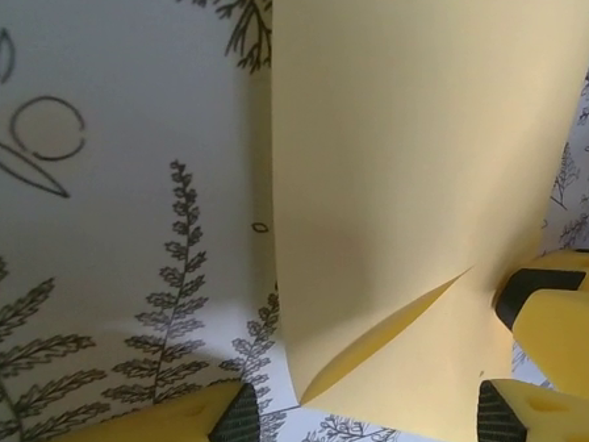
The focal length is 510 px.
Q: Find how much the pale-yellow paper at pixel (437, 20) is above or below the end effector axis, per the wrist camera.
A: 0.063 m up
